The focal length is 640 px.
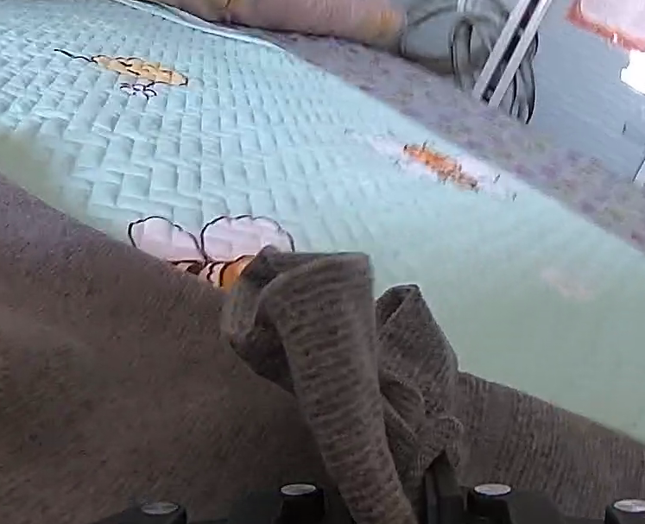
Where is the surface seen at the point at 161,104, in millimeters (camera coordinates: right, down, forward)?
(-135, -131, 512)

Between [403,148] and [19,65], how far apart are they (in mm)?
398

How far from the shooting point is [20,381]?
0.450 feet

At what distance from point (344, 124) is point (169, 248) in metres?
0.392

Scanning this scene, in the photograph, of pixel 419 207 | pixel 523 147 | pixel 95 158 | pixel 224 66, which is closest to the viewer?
pixel 95 158

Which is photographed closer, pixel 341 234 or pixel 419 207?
pixel 341 234

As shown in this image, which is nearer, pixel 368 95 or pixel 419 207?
pixel 419 207

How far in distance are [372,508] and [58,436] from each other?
7.8 cm

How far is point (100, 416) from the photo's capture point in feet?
0.472

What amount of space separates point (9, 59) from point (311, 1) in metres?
0.849

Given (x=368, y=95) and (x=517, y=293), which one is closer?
(x=517, y=293)

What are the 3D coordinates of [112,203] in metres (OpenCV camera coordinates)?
(-0.113, -0.032, 0.333)

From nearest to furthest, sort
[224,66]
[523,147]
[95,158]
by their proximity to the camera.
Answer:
1. [95,158]
2. [224,66]
3. [523,147]

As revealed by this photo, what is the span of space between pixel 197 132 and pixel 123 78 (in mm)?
115

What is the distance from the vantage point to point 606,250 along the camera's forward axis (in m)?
0.644

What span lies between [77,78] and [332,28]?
3.048ft

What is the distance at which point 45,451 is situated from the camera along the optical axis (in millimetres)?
127

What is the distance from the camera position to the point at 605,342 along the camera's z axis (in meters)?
0.417

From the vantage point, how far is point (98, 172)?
35.8 cm

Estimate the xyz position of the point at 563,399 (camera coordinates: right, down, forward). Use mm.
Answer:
(127, 72, 319)

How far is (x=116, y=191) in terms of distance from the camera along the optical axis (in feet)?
1.139

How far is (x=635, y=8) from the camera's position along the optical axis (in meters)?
1.965

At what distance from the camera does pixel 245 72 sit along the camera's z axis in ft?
2.381
